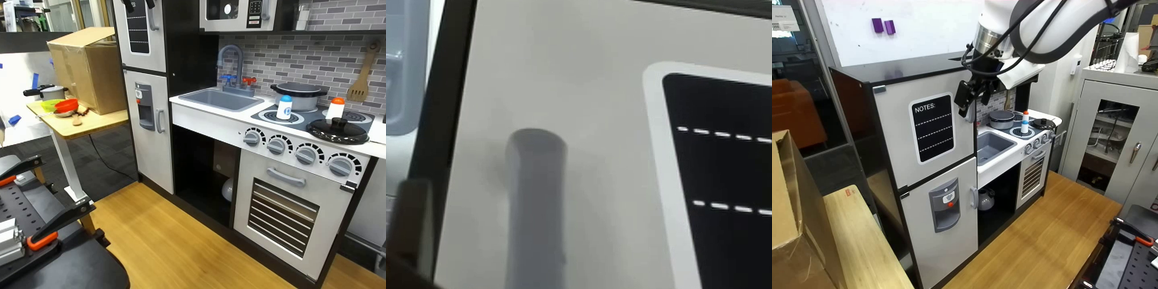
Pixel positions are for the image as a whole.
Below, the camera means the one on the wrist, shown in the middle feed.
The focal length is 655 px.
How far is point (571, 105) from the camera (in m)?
0.26
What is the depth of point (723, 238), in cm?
22.0
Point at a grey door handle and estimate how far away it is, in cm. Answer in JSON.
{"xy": [535, 235], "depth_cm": 17.9}
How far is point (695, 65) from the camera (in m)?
0.29
